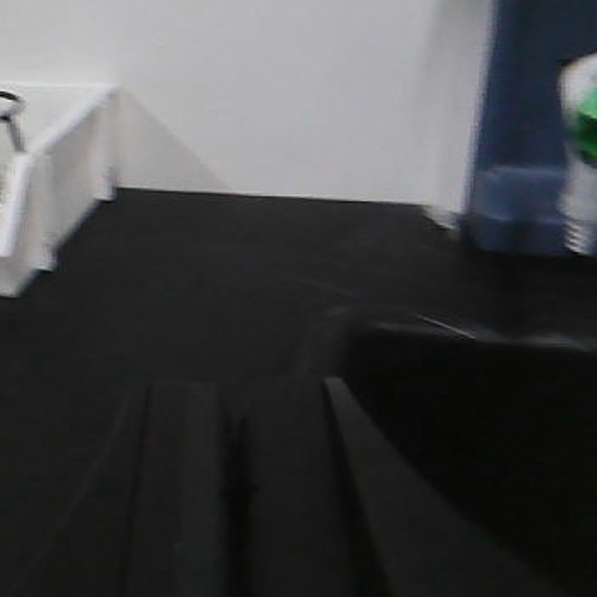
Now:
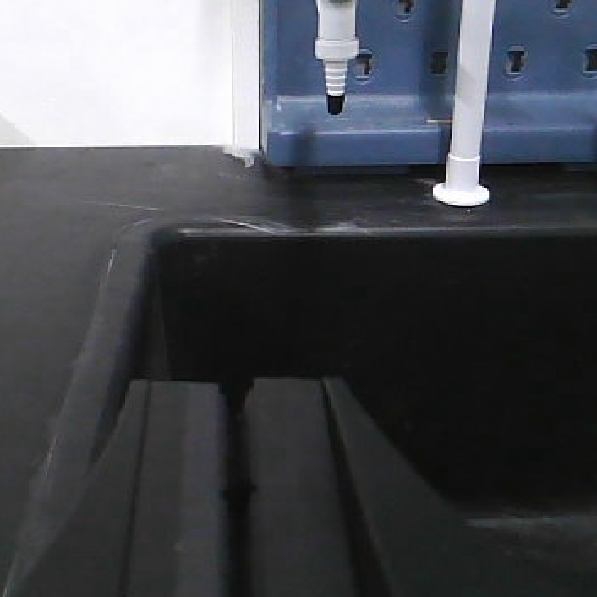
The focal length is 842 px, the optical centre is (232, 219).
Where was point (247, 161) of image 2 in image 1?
[451, 232]
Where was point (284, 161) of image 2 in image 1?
[495, 247]
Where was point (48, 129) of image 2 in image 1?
[246, 176]
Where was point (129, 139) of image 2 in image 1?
[327, 191]
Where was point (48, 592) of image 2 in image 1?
on the gripper
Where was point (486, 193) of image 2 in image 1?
out of view
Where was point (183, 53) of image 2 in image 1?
[390, 110]
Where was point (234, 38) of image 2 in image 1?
[447, 98]
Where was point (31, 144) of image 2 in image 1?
[229, 190]
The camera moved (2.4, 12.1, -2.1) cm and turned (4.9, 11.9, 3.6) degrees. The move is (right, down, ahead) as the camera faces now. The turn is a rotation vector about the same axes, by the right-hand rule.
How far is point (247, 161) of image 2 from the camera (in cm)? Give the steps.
Same point in image 1: (451, 232)
Lens distortion: small
With the camera's turn undone = (451, 232) rotated by (-4.9, -11.9, -3.6) degrees = (275, 295)
Shift in y = 295 − 161 = 134 px
Pixels from centre = 295 − 219 = 76 px
Depth = (focal length × move down − pixels from centre × move ahead) / shift = (842 × 12.1 − 76 × (-2.1)) / 134 = (10188.2 − (-159.6)) / 134 = 10347.8 / 134 = 77.2 cm
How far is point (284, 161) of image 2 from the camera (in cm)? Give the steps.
Same point in image 1: (495, 247)
Lens distortion: small
With the camera's turn undone = (495, 247) rotated by (-4.9, -11.9, -3.6) degrees = (317, 306)
Shift in y = 306 − 161 = 145 px
Pixels from centre = 306 − 219 = 87 px
Depth = (focal length × move down − pixels from centre × move ahead) / shift = (842 × 12.1 − 87 × (-2.1)) / 145 = (10188.2 − (-182.7)) / 145 = 10370.9 / 145 = 71.5 cm
